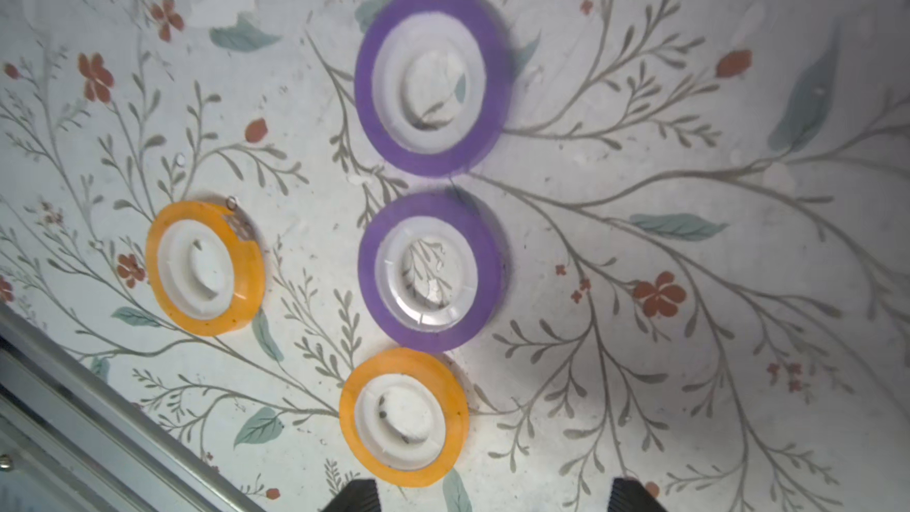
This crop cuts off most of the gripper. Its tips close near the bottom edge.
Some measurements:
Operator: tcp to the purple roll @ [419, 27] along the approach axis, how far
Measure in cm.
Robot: 7.9 centimetres.
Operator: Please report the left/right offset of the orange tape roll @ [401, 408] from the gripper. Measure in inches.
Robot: Left by 1.6 inches.
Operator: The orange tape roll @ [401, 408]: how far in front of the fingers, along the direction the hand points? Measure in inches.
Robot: 2.1 inches.
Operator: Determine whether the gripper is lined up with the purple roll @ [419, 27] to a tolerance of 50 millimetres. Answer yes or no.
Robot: No.
